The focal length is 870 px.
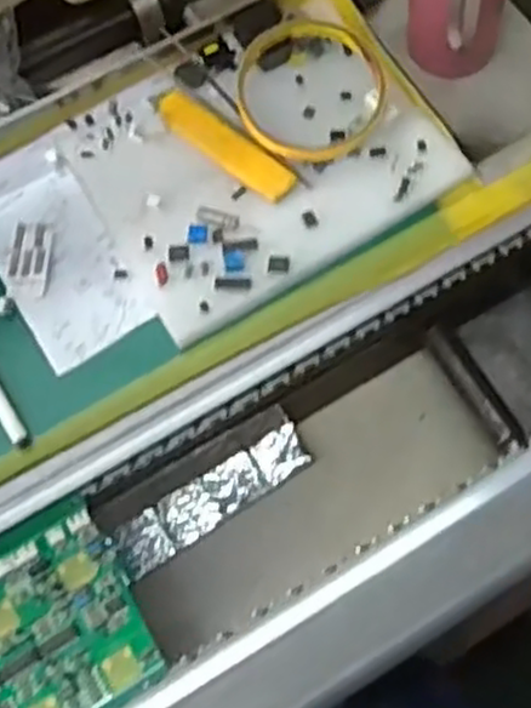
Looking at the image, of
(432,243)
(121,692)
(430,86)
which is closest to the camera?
(121,692)

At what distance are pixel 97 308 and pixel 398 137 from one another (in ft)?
0.627

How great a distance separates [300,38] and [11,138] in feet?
0.588

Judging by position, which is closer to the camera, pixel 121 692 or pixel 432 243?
pixel 121 692

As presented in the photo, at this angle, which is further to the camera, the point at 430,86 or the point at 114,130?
the point at 430,86

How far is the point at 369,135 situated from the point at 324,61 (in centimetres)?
6.3

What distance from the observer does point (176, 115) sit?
19.48 inches

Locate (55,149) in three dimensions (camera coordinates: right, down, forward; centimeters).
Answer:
(-12.2, -12.0, 50.5)

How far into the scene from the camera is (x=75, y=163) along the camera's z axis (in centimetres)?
50.3

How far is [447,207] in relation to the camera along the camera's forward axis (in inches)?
18.51

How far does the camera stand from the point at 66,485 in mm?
454

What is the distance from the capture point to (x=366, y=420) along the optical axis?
0.559m

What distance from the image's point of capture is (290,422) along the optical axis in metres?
0.548

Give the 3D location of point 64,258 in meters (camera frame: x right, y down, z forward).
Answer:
(-0.111, -0.054, 0.488)

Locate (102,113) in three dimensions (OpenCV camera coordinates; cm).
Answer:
(-9.5, -14.2, 50.1)

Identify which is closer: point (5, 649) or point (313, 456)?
point (5, 649)

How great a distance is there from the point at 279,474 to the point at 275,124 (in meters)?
0.213

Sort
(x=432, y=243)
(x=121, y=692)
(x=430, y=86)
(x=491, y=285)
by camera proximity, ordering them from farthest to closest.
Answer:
(x=430, y=86) → (x=491, y=285) → (x=432, y=243) → (x=121, y=692)

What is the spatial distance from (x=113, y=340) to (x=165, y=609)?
0.173 meters

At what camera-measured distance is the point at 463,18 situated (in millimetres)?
550

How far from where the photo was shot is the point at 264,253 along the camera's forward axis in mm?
462

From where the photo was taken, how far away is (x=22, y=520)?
0.452m

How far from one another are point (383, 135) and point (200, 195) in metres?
0.108
